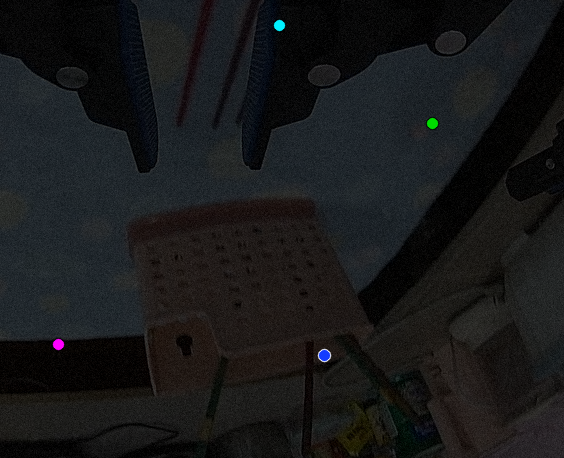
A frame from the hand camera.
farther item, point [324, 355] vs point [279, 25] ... Point [324, 355].
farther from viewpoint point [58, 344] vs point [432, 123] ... Point [58, 344].
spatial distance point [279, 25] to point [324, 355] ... 34 cm.
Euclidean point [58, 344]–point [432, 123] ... 71 cm.
